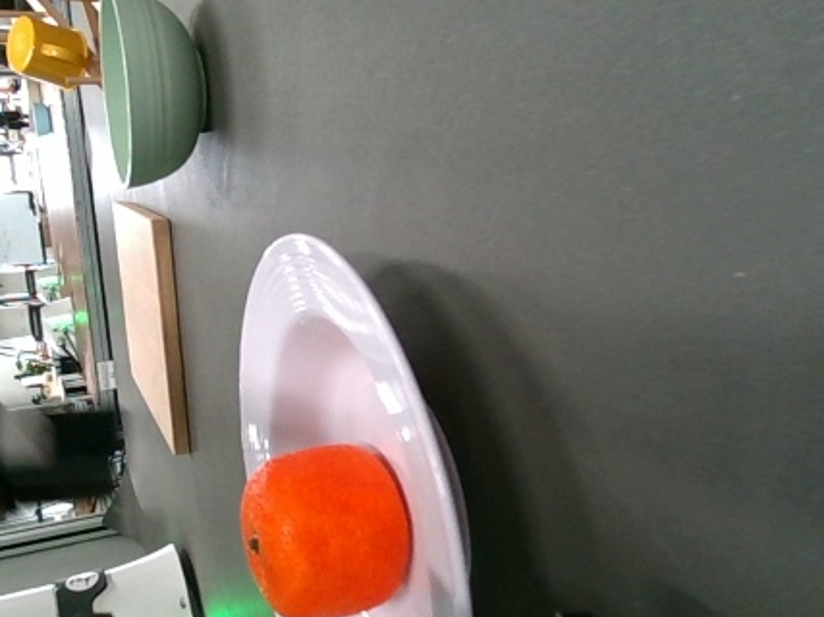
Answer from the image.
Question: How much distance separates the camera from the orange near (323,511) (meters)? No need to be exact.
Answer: 0.27 m

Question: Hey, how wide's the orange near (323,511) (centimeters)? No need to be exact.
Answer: 6 cm

